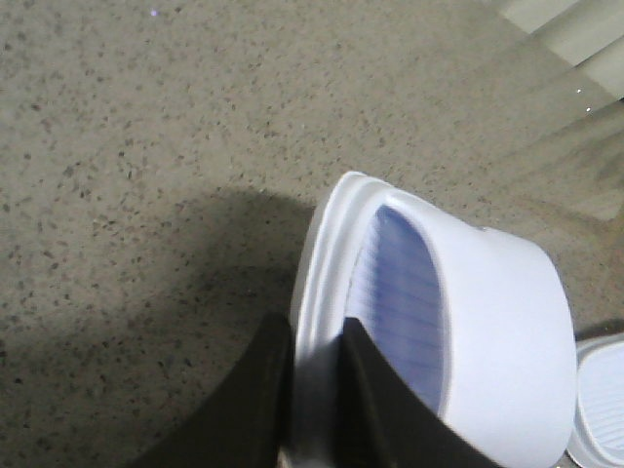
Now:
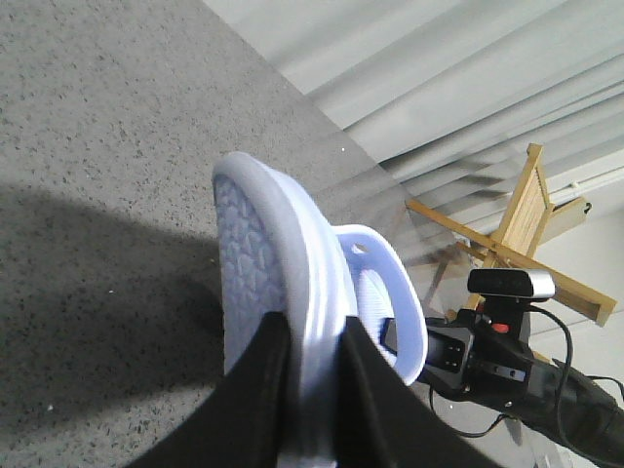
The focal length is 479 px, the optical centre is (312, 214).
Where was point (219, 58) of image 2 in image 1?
[438, 16]
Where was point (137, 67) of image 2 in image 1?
[367, 48]
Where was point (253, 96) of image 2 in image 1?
[476, 50]
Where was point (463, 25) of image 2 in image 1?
out of view
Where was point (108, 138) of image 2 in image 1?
[353, 131]
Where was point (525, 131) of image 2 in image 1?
out of view
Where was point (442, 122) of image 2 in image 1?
out of view
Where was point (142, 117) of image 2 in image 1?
[378, 101]
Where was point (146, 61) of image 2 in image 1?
[373, 40]
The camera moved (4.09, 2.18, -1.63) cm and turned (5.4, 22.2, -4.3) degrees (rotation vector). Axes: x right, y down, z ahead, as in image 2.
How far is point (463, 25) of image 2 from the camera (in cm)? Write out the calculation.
Match in image 1: out of view, so can't triangulate
Depth by eye ≈ 63.6 cm
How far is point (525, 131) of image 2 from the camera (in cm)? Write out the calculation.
Match in image 1: out of view, so can't triangulate
Depth by eye ≈ 97.0 cm
